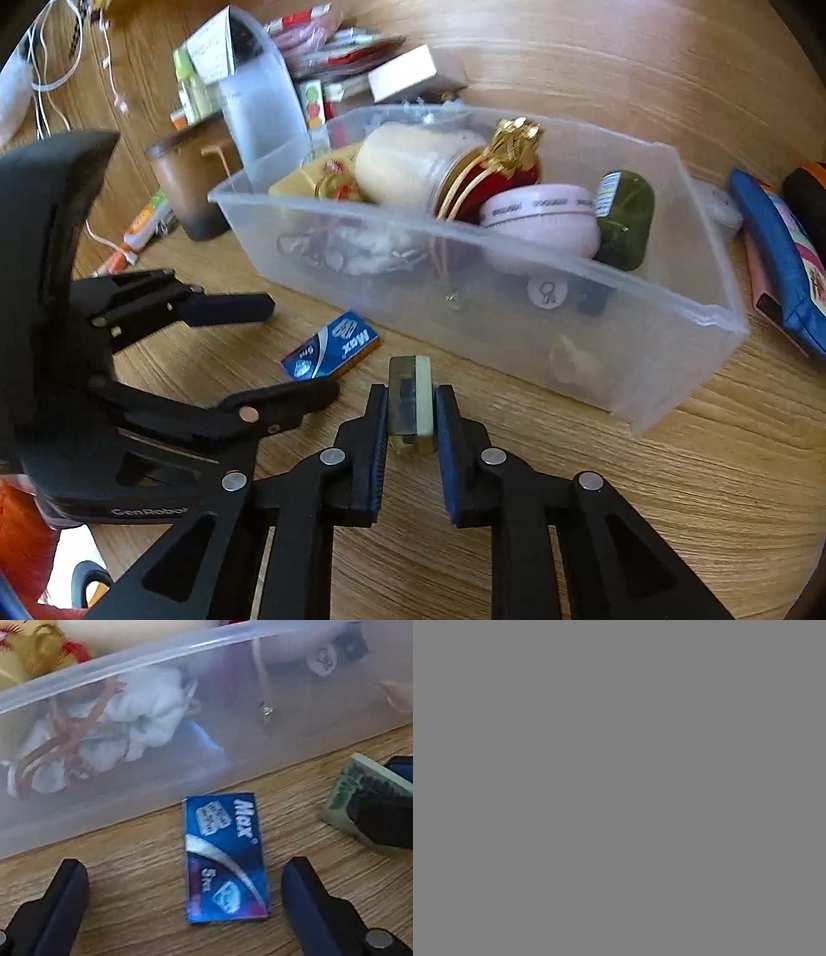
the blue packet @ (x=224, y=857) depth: 12 centimeters
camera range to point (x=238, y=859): 12 centimeters
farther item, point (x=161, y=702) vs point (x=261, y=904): Point (x=261, y=904)
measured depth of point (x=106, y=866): 13 centimeters
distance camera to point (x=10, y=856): 13 centimeters
